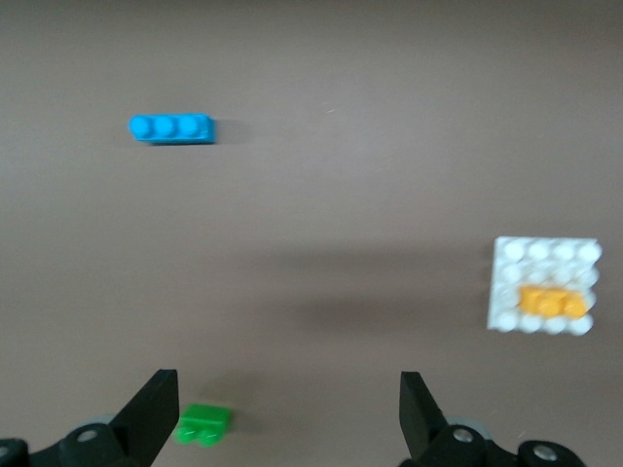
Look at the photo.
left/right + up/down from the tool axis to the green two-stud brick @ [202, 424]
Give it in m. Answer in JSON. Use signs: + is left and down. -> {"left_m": 0.149, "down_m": 0.236}
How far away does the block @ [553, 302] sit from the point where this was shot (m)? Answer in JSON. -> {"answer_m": 0.472}
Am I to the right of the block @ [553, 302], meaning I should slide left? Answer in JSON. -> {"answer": false}
